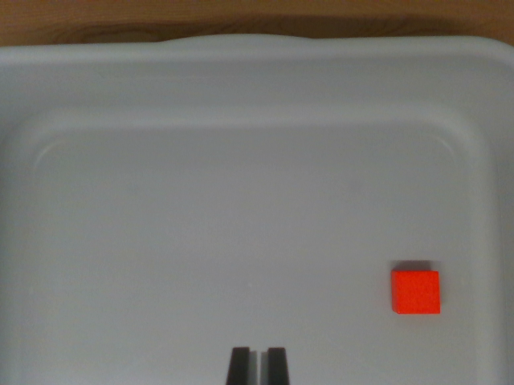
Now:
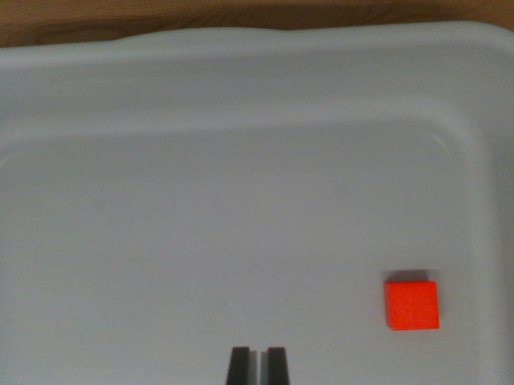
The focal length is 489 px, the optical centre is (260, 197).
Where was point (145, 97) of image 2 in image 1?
[181, 94]
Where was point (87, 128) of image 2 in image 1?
[126, 121]
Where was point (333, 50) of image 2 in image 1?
[354, 58]
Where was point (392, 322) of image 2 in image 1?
[397, 306]
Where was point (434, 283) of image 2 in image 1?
[436, 273]
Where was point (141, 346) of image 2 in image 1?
[167, 320]
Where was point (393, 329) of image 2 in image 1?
[397, 312]
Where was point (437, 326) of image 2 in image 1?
[438, 312]
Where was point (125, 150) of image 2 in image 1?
[159, 142]
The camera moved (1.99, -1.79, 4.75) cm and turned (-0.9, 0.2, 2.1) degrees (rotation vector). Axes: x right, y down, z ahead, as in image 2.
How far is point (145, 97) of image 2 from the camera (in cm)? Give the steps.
In image 1: (181, 94)
Lens distortion: small
Corrected for the turn = (181, 94) rotated by (0.9, -0.2, -2.1) degrees = (175, 89)
Shift in x = 175 - 145 = 30 px
Pixels from centre = 175 - 260 = -85 px
Depth = (focal length * move right - pixels from centre * move ahead) / shift = (489 * 1.99 - (-85) * 4.75) / 30 = (973.11 - (-403.75)) / 30 = 1376.86 / 30 = 45.9 cm
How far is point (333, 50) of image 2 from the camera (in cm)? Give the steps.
In image 1: (354, 58)
Lens distortion: small
Corrected for the turn = (354, 58) rotated by (0.9, -0.2, -2.1) degrees = (347, 46)
Shift in x = 347 - 333 = 14 px
Pixels from centre = 347 - 260 = 87 px
Depth = (focal length * move right - pixels from centre * move ahead) / shift = (489 * 1.99 - 87 * 4.75) / 14 = (973.11 - 413.25) / 14 = 559.86 / 14 = 40.0 cm
